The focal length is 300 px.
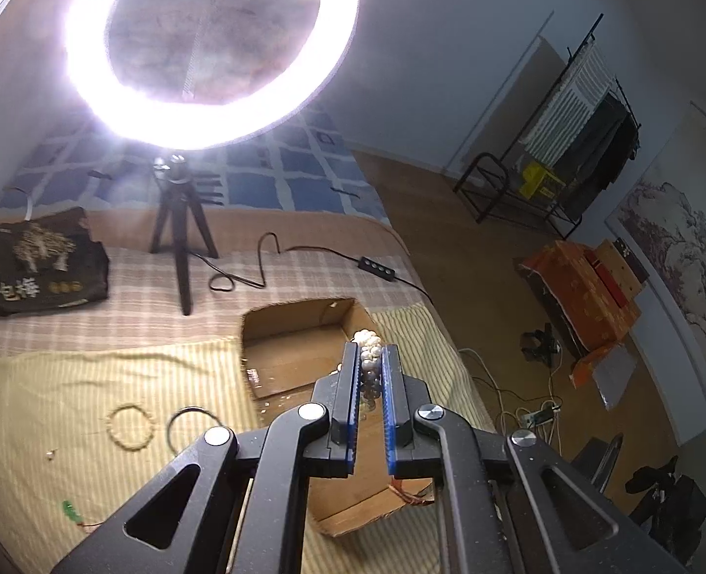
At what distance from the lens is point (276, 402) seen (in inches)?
13.01

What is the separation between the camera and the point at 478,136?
1.845m

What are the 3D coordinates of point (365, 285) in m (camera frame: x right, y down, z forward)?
(0.022, -0.003, 0.524)

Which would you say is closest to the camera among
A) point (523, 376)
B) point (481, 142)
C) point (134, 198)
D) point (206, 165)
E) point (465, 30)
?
point (134, 198)

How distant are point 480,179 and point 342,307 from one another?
2.236 metres

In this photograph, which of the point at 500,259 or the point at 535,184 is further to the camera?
the point at 535,184

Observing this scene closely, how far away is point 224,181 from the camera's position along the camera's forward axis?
22.60 inches

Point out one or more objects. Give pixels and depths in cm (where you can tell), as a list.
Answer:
- tripod (181, 232): 31.2 cm
- black bag (39, 264)
- beaded bracelet (130, 427)
- dark bangle (190, 423)
- open cardboard box (290, 343): 38.9 cm
- white pearl necklace (369, 345)

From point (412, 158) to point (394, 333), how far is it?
173.5cm

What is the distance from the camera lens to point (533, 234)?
6.961 ft

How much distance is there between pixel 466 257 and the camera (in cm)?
143.3

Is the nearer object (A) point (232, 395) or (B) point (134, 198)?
(A) point (232, 395)

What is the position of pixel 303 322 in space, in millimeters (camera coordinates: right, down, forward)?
(-66, 47, 399)

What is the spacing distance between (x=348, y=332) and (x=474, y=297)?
964 mm

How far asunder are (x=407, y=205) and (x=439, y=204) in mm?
298

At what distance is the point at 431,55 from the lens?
4.196 ft

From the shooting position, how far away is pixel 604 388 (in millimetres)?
1205

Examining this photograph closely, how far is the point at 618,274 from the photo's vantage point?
50.01 inches
